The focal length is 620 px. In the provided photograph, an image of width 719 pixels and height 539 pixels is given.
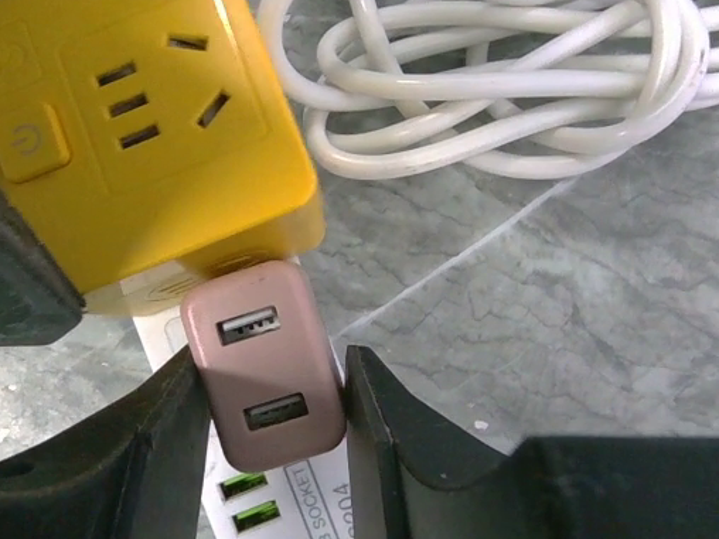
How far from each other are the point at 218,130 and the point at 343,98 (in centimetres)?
8.2

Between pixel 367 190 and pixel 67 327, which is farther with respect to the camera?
pixel 367 190

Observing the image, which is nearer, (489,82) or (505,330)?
(489,82)

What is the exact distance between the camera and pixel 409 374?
0.655 feet

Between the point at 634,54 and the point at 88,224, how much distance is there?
0.17m

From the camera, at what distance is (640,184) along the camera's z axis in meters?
0.21

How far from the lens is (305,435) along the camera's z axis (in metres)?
0.12

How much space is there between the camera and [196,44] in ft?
0.37

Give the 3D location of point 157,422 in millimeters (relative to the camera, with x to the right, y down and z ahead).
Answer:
(-32, 24, 94)

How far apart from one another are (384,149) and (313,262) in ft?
0.14

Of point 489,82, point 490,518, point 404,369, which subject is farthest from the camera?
point 404,369

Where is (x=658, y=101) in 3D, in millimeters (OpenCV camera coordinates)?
(82, -46, 177)

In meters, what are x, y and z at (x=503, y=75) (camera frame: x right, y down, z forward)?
(0.039, -0.053, 0.173)

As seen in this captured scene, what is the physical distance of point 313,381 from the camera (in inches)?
4.75

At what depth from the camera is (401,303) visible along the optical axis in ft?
0.66

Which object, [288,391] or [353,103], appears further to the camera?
[353,103]

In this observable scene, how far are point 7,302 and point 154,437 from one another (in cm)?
3.1

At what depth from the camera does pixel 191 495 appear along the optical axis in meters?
0.12

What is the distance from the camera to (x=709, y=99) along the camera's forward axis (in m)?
0.19

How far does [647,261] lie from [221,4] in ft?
0.53

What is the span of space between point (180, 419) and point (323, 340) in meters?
0.03

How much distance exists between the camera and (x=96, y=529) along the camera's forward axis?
67 millimetres

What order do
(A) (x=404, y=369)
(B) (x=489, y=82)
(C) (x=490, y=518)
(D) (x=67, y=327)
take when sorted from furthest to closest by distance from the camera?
1. (A) (x=404, y=369)
2. (B) (x=489, y=82)
3. (D) (x=67, y=327)
4. (C) (x=490, y=518)
